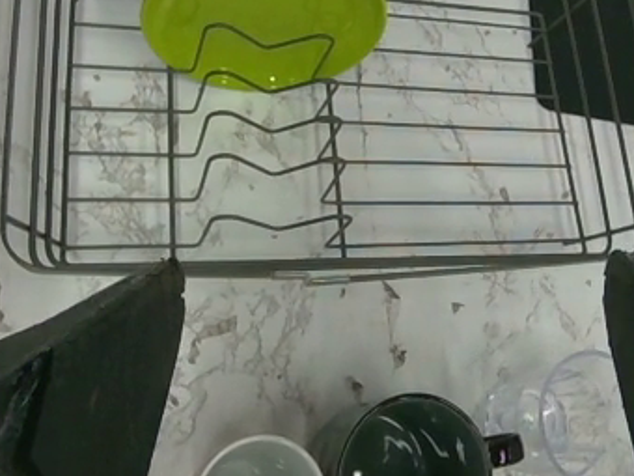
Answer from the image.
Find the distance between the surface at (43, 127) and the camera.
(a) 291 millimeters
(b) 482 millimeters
(b)
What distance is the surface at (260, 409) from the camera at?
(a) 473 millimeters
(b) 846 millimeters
(a)
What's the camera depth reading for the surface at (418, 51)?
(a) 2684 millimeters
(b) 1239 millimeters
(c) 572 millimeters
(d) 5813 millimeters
(c)
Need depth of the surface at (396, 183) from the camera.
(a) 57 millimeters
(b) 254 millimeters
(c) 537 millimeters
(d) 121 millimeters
(c)
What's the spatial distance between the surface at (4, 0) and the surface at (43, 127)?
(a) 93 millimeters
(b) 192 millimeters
(a)
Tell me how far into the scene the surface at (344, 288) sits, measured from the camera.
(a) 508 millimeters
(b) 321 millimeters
(a)
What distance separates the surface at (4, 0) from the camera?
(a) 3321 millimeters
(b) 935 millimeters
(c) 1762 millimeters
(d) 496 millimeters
(d)
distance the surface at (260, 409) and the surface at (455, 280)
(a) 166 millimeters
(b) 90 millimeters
(a)
